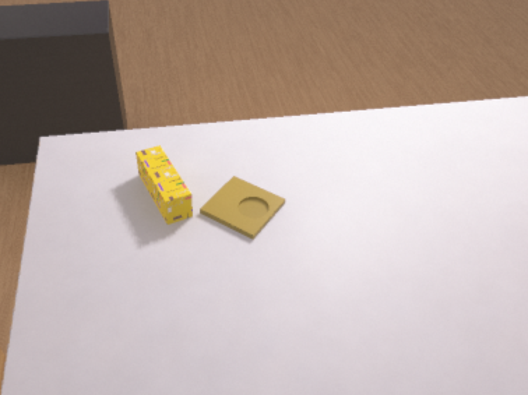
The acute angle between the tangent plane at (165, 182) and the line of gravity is 90°.
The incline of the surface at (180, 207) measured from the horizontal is 90°.
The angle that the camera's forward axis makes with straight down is 47°.
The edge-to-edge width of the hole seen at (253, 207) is 40 mm.
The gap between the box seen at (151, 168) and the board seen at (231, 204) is 11 mm.
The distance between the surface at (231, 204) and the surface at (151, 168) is 114 mm.
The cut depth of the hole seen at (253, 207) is 4 mm.
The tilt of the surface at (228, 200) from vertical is 90°.
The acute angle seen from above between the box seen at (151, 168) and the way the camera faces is 32°.
